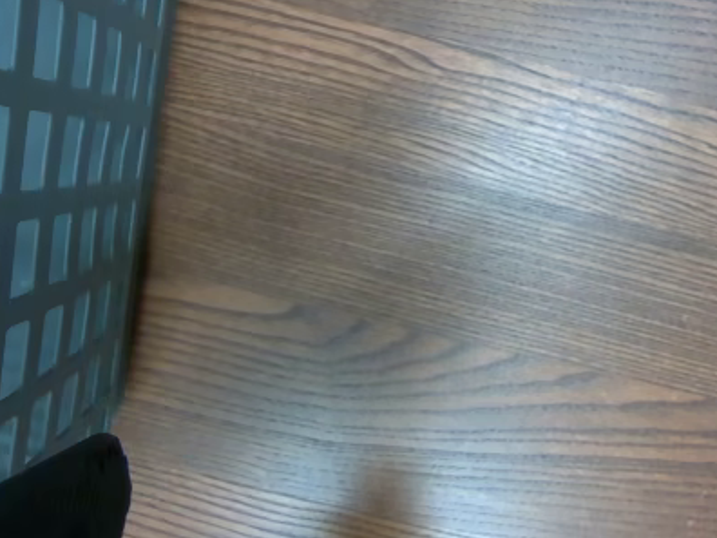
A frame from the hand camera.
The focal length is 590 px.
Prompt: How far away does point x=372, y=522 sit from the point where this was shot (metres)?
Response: 0.373 metres.

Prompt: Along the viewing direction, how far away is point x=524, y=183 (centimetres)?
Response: 32.7 centimetres.

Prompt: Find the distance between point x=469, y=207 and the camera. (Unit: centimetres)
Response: 33.3 centimetres.

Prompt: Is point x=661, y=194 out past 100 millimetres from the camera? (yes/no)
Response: Yes.

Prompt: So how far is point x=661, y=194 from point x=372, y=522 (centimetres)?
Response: 26.6 centimetres.

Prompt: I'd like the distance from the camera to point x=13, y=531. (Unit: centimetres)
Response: 7.7 centimetres.

